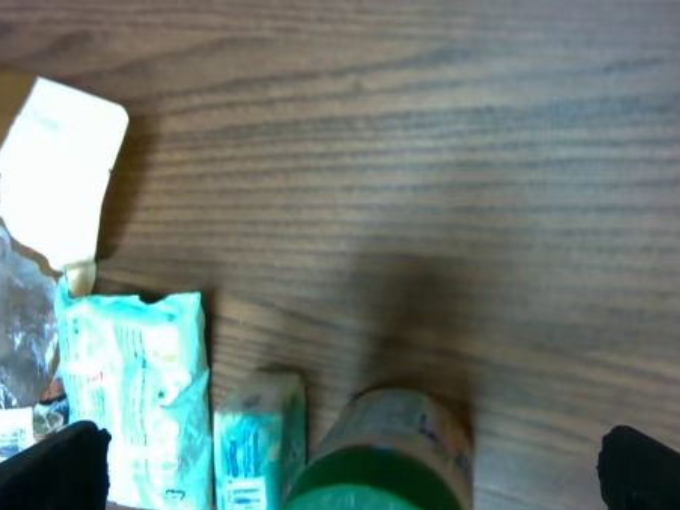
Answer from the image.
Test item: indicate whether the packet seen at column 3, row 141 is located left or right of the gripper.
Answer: Looks like left.
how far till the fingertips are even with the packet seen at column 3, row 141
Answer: I'd say 14 cm.
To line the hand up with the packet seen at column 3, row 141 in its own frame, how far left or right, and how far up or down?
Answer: Move 16 cm to the left and 4 cm up.
